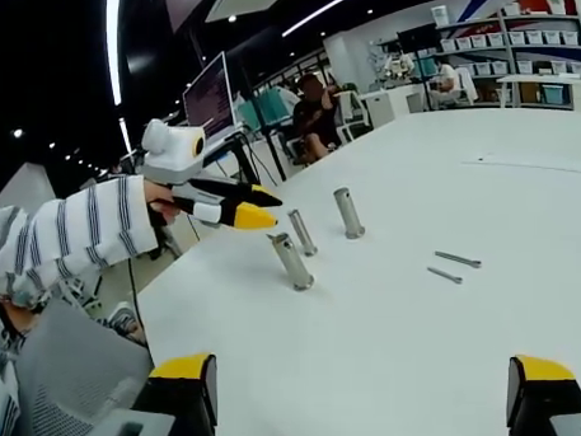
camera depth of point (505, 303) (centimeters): 16
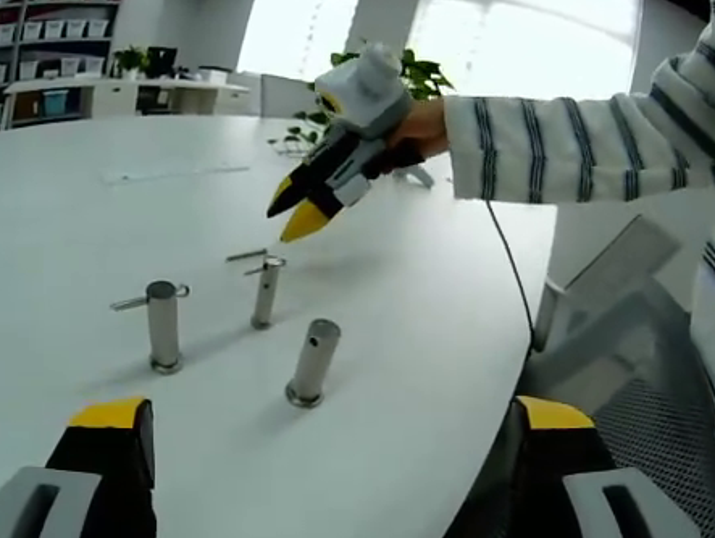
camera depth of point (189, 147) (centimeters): 66
